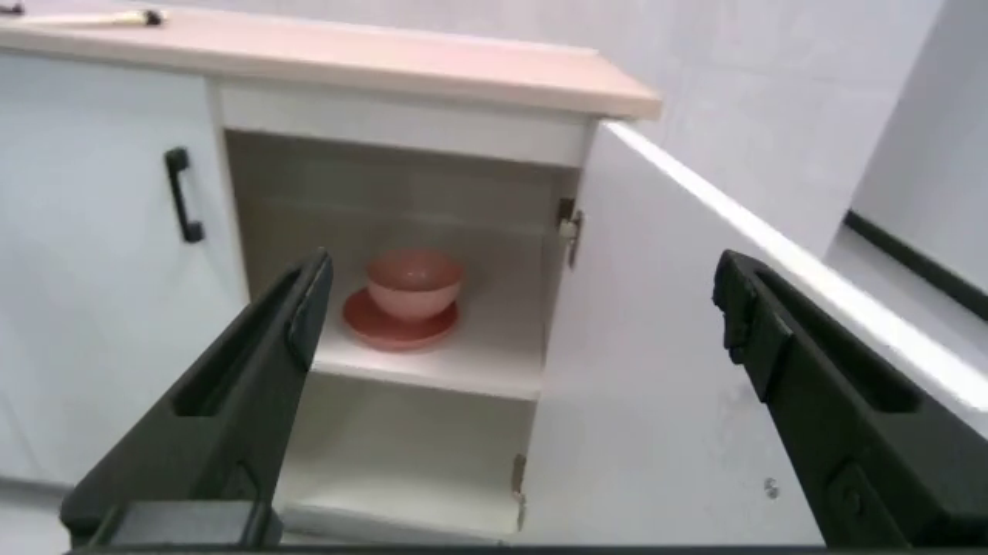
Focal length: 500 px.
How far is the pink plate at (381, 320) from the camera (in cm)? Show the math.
Physical size ≈ 14.8 cm
Edges: (343, 314), (450, 331)
Apparent size = √((450 − 343)² + (331 − 314)²) = 108 px
Distance from the camera = focal length × physical size ÷ apparent size = 500 × 14.8 ÷ 108 = 68.5 cm
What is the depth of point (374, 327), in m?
0.67
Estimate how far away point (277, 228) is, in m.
0.90
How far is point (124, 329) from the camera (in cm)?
62.2
